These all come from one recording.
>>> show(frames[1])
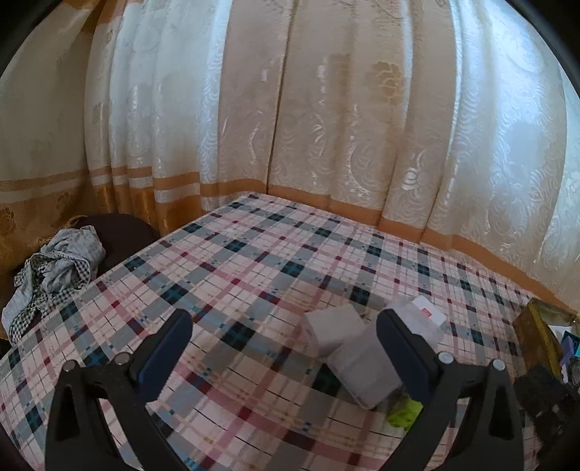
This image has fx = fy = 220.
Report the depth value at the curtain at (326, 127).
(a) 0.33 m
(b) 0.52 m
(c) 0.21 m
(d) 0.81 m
a
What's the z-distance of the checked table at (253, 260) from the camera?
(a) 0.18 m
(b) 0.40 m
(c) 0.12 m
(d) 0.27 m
d
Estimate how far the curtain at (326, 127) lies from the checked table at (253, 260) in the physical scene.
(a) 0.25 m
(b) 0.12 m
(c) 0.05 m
a
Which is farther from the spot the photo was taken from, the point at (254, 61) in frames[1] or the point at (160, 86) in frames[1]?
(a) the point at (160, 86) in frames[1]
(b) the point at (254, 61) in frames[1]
a
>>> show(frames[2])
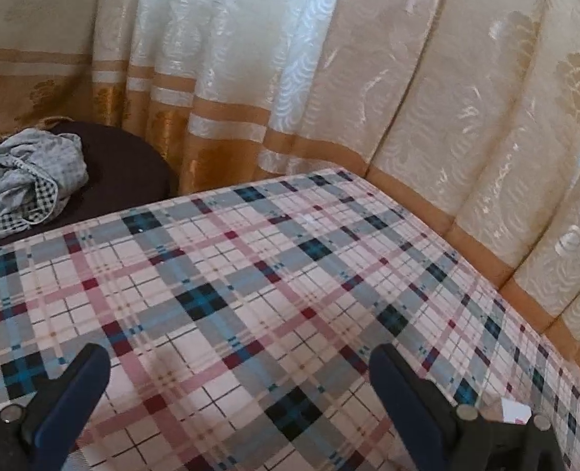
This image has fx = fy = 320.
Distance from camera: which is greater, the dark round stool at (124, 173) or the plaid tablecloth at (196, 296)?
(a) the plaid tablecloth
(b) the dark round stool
b
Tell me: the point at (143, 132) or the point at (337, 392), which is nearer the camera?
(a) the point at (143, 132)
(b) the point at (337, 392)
b
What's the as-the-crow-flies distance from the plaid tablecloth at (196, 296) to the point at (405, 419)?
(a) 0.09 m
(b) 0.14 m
b
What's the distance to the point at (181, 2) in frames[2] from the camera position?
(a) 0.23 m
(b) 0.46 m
b
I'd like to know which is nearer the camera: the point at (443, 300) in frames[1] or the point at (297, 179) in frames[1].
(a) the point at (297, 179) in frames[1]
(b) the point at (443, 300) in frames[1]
b
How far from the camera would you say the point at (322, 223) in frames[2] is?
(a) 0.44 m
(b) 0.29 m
b
